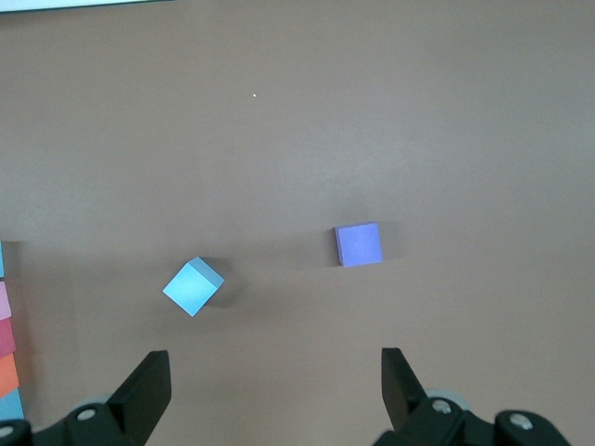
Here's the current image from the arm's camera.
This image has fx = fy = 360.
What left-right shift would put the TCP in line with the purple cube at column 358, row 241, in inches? For the purple cube at column 358, row 241: 4.0 inches right.
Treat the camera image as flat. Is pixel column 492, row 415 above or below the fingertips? Pixel column 492, row 415 appears below the fingertips in the camera image.
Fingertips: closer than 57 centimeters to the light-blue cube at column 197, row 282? Yes.
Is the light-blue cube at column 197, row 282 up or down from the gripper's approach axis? It's down in the gripper's frame.
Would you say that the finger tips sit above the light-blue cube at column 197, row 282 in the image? No.
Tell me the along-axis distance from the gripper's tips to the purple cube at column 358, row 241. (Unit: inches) It's 14.8 inches.
